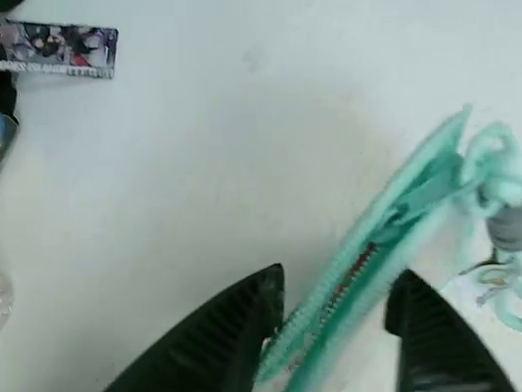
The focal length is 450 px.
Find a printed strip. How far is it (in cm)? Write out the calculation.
Location: (52, 48)
Edges: (48, 72), (53, 24)
Apparent size = √((53 - 48)² + (72 - 24)²) = 48 px
True size ≈ 4.4 cm
Distance = focal length · true size / apparent size = 450 · 4.4 / 48 = 41.3 cm
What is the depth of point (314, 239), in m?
0.321
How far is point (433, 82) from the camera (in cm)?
32.1
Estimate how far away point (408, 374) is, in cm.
8.9
